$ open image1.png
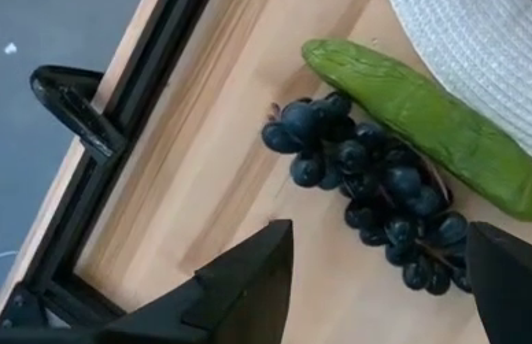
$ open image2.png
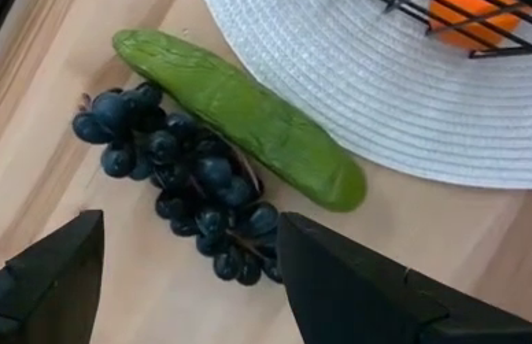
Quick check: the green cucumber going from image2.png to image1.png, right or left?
Right.
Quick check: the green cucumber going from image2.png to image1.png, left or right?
Right.
